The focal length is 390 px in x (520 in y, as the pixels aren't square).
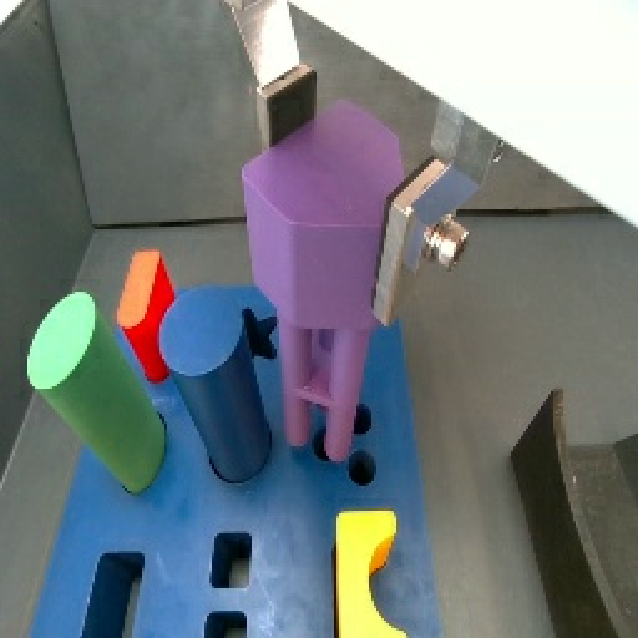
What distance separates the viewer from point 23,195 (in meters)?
0.363

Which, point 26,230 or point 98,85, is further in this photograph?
point 98,85

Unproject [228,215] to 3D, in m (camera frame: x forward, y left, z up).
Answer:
(0.437, 0.094, 0.089)

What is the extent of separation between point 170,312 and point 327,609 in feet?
0.491

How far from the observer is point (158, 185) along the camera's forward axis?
0.435m

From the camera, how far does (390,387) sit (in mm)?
281

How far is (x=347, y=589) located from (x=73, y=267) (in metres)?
0.383

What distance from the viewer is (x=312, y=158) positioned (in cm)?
15.1

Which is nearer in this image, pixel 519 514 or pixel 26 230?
pixel 519 514

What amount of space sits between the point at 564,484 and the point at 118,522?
27.9 cm

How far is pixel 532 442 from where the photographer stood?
0.898 ft

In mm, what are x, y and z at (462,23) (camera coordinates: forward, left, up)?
(67, -26, 39)

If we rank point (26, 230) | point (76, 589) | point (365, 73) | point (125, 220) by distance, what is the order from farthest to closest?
1. point (125, 220)
2. point (365, 73)
3. point (26, 230)
4. point (76, 589)

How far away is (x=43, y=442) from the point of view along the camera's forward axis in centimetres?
32.7

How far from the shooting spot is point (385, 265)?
132 mm

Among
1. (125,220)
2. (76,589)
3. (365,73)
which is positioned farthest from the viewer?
(125,220)

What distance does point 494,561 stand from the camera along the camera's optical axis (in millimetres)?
271

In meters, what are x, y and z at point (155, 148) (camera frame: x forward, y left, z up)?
(0.429, 0.172, 0.144)

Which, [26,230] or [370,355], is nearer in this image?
[370,355]

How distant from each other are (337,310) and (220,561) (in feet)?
0.547

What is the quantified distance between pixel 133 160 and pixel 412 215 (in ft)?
1.336

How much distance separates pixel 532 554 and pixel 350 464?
138mm

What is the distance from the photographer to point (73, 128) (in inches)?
16.87
